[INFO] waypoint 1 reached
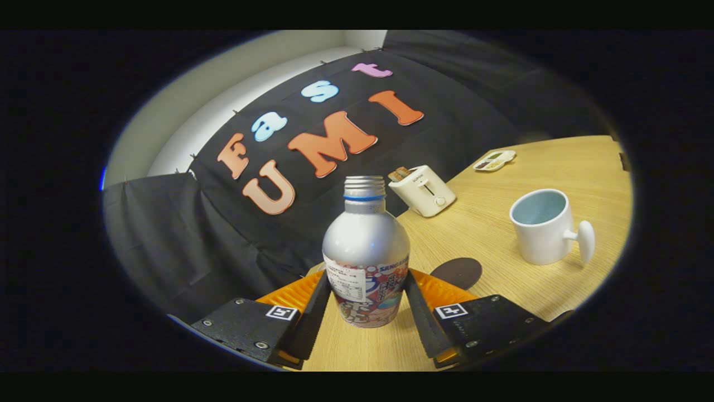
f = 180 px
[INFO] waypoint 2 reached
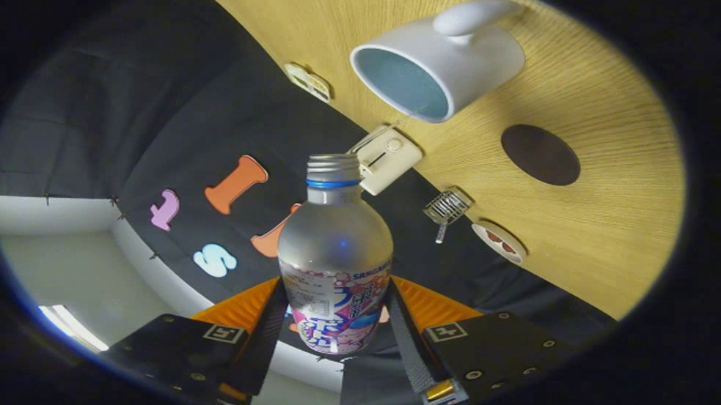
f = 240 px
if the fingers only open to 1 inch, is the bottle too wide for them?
Yep
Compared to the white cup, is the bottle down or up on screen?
Down
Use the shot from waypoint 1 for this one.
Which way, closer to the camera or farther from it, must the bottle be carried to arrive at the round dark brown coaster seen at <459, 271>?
Farther
